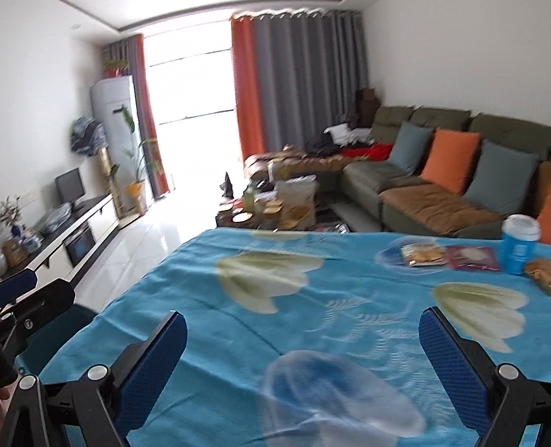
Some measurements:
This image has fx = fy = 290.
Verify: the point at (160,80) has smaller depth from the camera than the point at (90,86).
No

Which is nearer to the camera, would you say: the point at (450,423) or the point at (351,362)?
The point at (450,423)

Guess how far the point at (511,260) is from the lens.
0.31 meters

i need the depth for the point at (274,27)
3.24 meters

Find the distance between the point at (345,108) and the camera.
3.72 meters

